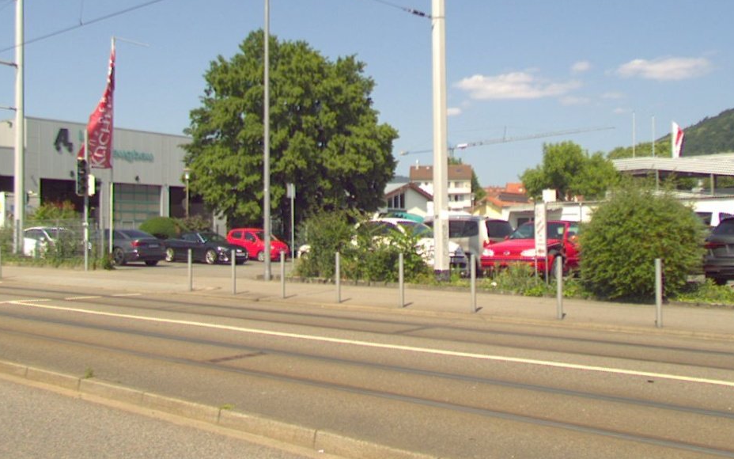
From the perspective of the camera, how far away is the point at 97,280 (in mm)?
21751

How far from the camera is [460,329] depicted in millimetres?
11120

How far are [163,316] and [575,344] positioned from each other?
6.42 metres

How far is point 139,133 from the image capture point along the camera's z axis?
57.7 meters

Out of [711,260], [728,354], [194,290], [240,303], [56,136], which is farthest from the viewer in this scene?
[56,136]

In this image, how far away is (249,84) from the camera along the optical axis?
143ft

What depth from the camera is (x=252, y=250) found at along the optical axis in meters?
38.3

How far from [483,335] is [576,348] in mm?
1384

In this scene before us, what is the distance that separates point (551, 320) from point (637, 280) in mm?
2645

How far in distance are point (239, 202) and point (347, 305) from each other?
28.0m

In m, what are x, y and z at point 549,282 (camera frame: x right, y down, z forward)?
(3.60, 1.02, 15.79)

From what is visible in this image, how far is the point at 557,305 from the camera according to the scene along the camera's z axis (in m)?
13.7

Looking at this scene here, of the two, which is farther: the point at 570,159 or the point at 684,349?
the point at 570,159

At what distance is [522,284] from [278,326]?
599 centimetres

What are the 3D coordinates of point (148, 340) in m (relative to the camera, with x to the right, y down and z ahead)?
(-2.71, 1.33, 9.70)

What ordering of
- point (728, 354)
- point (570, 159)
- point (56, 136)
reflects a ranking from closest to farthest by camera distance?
point (728, 354) → point (56, 136) → point (570, 159)

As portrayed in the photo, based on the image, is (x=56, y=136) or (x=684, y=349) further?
(x=56, y=136)

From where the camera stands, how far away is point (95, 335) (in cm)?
1028

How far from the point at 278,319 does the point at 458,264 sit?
604 cm

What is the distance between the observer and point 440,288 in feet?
54.0

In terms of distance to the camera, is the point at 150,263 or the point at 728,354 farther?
the point at 150,263

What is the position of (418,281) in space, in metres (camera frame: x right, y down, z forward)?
(1.11, 1.08, 17.11)

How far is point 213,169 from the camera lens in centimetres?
4018
